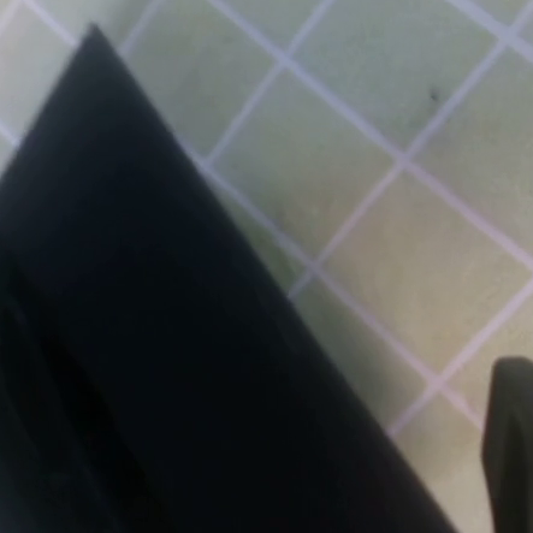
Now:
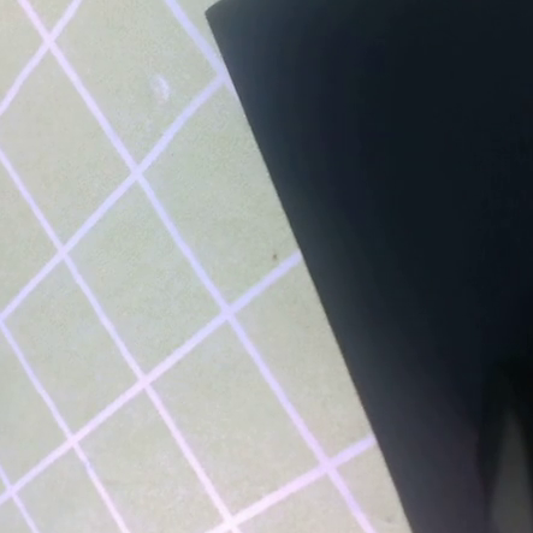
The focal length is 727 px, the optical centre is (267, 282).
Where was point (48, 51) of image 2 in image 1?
out of view
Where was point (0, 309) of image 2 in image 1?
out of view
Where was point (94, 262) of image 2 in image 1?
out of view
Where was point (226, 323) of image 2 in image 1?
out of view
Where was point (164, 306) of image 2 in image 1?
out of view
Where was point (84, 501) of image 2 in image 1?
out of view
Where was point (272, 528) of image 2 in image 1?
out of view
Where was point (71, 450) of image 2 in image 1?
out of view
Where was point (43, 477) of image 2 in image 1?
out of view
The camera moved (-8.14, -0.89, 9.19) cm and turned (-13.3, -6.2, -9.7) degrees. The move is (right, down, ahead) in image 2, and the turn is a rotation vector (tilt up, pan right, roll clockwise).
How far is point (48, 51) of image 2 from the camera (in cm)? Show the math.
Match in image 1: out of view, so can't triangulate
Depth ≈ 21.5 cm
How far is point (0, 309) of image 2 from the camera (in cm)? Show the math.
Match in image 1: out of view, so can't triangulate
Depth ≈ 24.3 cm
